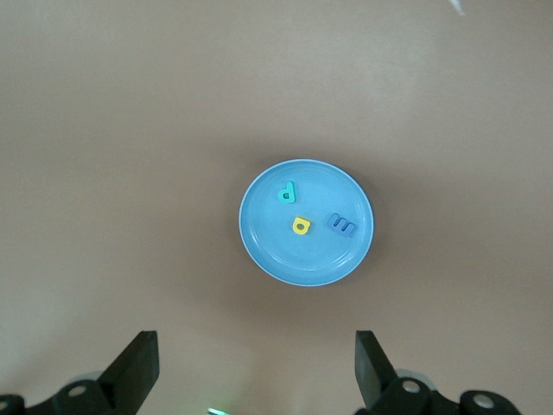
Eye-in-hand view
Prompt: If the gripper moves 0.82 metres in the direction it points, is it still short of the blue plate located at (306, 213), or not? Return a boolean.
Response: False

Prompt: Is the blue plate located at (306, 213) on the gripper's right or left side?
Response: Right.

